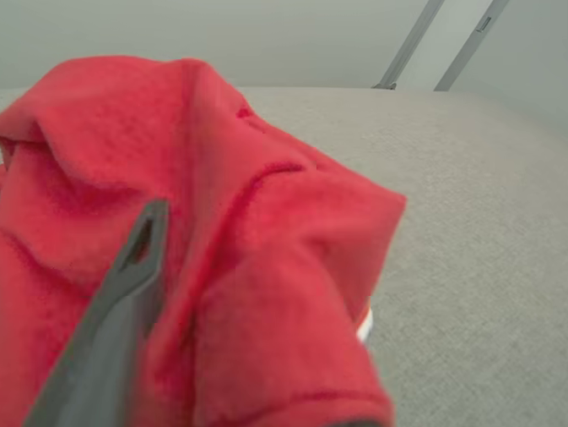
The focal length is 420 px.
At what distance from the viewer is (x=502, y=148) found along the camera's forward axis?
497 mm

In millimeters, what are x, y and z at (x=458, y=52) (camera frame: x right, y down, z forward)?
(435, -406, 1109)

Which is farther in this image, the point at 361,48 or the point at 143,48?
the point at 361,48

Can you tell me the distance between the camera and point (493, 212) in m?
0.351

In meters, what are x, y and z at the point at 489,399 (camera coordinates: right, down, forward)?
(0.090, 0.082, 0.204)

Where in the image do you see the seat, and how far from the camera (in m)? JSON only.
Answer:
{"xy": [511, 270], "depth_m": 0.293}

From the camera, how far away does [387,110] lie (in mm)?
466

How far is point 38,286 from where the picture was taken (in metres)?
0.091

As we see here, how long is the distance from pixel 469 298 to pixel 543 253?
116mm

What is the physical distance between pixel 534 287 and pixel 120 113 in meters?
0.281

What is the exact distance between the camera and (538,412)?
8.31 inches

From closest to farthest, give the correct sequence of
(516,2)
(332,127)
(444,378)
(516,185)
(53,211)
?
(53,211), (444,378), (332,127), (516,185), (516,2)

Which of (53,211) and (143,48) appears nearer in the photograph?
(53,211)

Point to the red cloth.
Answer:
[192, 170]

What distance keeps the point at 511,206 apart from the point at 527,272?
0.291ft

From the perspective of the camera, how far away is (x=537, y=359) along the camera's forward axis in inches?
9.37

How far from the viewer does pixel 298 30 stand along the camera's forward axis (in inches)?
33.03

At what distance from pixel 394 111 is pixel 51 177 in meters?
0.420

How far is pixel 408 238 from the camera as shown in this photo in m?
0.273
